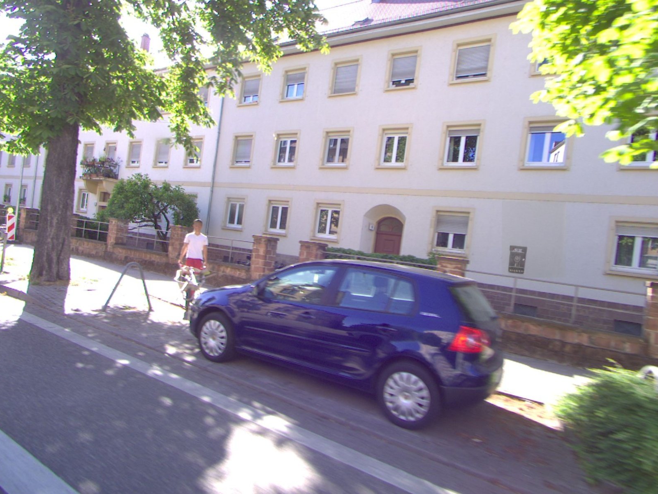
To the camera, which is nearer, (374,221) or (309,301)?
(309,301)

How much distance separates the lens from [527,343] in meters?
7.53

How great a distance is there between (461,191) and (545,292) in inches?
167

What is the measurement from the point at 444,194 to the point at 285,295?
36.9 ft

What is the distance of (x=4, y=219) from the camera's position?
69.2ft

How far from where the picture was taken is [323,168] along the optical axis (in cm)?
1763

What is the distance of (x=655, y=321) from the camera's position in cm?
664

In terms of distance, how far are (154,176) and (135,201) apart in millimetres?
6811

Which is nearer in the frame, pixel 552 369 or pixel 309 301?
pixel 309 301

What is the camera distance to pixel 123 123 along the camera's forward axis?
34.0 feet

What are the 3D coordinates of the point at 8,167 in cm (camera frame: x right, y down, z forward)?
(-2683, -636, 3441)

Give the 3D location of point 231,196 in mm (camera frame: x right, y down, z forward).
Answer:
(-4870, -2424, 20443)

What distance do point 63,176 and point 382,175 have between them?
10.8m

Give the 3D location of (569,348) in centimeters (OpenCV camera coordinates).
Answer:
(431, 174, 718)

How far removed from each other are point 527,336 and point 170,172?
68.5 ft

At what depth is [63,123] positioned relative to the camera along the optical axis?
8443 mm

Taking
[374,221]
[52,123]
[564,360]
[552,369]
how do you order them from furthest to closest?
[374,221] → [52,123] → [564,360] → [552,369]

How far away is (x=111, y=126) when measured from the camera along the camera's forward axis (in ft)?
44.2

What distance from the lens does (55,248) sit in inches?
338

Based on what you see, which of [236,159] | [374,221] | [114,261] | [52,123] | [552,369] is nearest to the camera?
[552,369]

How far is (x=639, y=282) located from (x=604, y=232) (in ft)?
5.39

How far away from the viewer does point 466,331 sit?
389 cm

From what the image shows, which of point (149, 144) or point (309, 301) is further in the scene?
point (149, 144)
